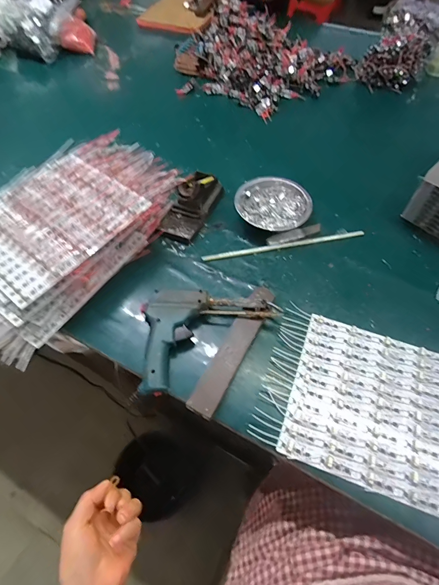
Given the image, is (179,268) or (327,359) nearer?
(327,359)

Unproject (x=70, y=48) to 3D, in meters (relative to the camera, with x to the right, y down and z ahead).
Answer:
(-0.433, -0.708, 0.960)

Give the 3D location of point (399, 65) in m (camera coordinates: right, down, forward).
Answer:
(0.438, -0.551, 0.802)

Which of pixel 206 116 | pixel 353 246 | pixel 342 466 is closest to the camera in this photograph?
pixel 342 466

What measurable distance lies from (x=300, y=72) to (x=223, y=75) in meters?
0.20

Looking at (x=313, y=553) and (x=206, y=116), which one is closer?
(x=313, y=553)

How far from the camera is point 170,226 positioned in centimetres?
58.4

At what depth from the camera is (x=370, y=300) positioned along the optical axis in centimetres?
50.5

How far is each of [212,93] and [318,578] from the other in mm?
954

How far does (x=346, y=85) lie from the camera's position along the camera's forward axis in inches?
34.15

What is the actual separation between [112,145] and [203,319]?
13.96 inches

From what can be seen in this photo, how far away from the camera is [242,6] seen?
86.4 cm

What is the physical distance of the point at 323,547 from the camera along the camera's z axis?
0.39m

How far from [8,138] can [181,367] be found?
808mm

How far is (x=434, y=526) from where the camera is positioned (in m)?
0.35

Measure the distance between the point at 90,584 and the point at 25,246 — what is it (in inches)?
15.98

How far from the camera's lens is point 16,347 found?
42.7cm

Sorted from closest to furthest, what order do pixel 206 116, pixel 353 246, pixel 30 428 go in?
pixel 353 246, pixel 206 116, pixel 30 428

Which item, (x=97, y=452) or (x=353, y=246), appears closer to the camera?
(x=353, y=246)

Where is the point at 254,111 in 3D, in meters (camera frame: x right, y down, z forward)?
(0.084, -0.434, 0.792)

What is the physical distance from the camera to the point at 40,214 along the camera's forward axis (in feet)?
1.61

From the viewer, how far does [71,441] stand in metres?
1.09

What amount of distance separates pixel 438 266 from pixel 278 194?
0.959 feet
